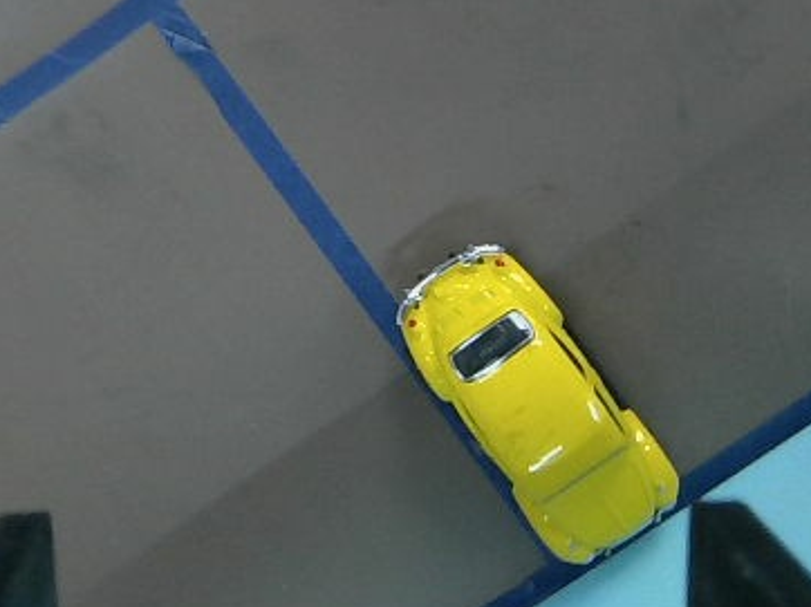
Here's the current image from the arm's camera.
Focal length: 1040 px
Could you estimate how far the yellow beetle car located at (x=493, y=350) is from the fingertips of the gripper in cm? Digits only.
16.0
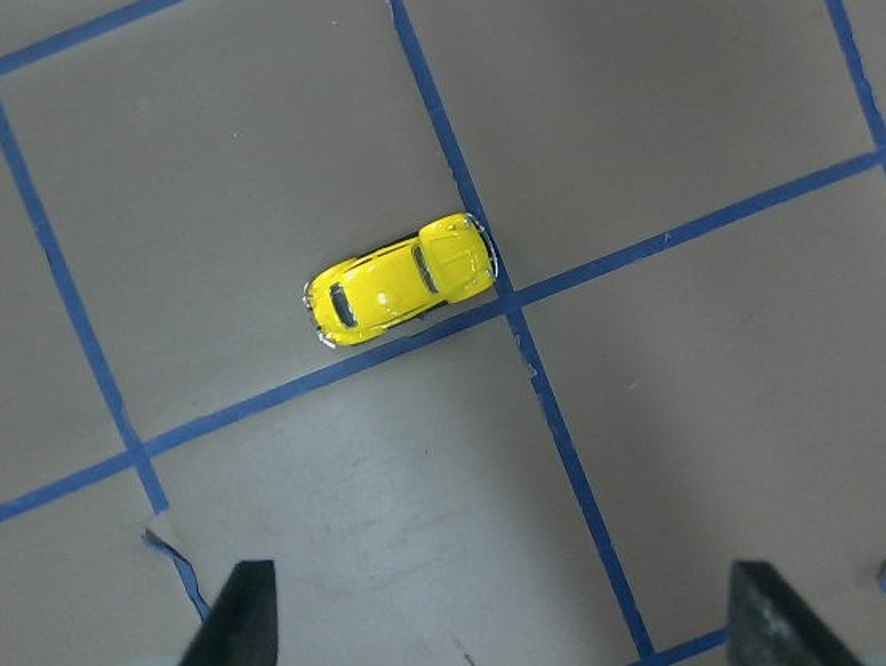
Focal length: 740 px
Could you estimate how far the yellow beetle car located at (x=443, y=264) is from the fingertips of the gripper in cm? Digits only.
26.3
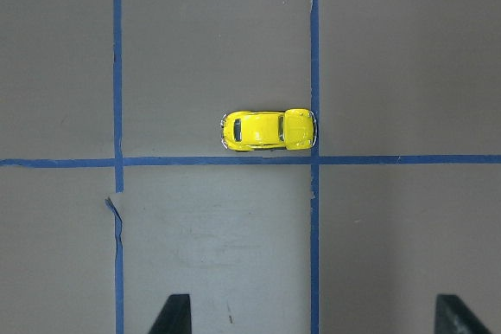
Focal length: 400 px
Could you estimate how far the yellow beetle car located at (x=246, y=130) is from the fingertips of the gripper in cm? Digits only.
30.6
